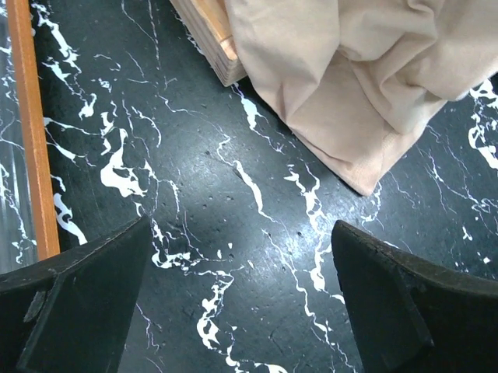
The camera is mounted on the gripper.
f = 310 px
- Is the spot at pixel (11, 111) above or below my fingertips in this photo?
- above
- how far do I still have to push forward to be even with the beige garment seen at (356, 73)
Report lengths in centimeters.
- 17.6 cm
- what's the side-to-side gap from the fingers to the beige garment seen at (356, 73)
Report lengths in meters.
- 0.103 m right
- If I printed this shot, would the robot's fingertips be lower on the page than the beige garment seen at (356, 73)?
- yes
